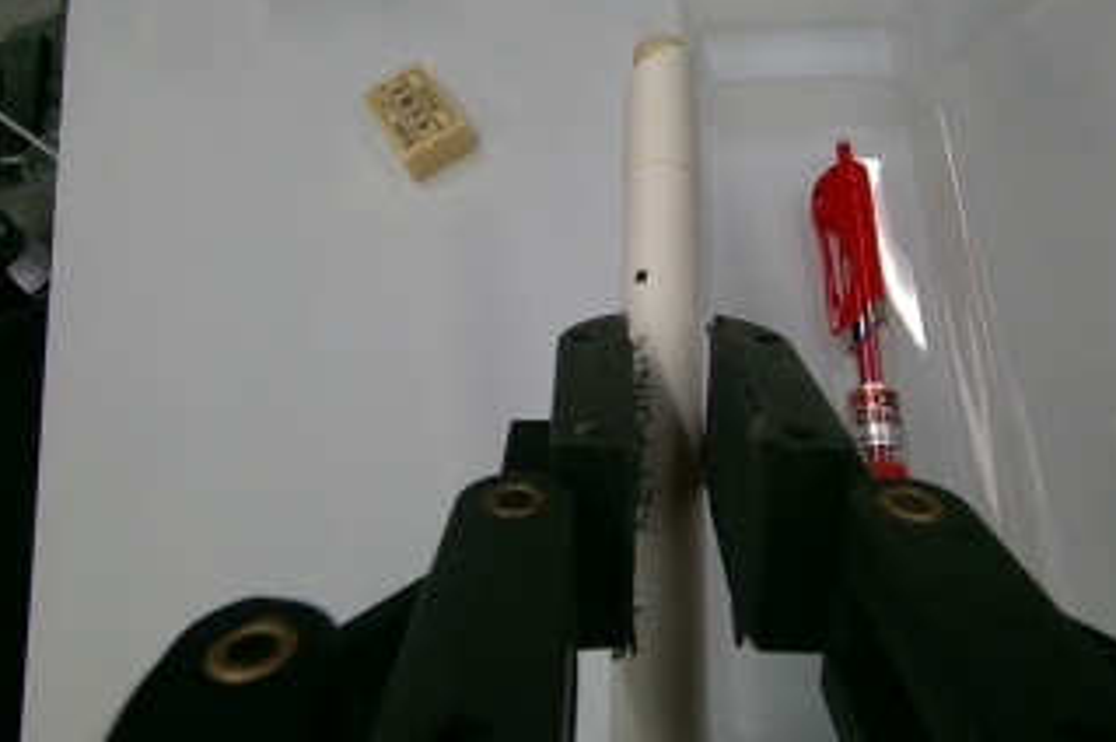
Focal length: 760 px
toward the small cream eraser, the camera-relative depth direction for the white pen at x=659, y=701: farther
Camera depth of the white pen at x=659, y=701 relative to the red pen at x=841, y=190: closer.
direction to move the white pen at x=659, y=701 to reach the small cream eraser, left or right: left
The side of the image the red pen at x=841, y=190 must move toward to reach the small cream eraser is the left.
Sliding the small cream eraser over to the white pen at x=659, y=701 would move it in the image in this vertical direction: down.
Sliding the white pen at x=659, y=701 over to the red pen at x=841, y=190 would move it in the image in this vertical direction: up.
